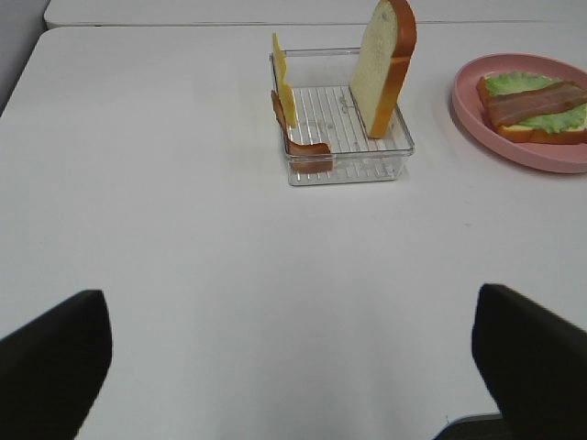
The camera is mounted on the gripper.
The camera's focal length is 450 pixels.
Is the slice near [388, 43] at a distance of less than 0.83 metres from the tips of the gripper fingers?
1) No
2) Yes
2
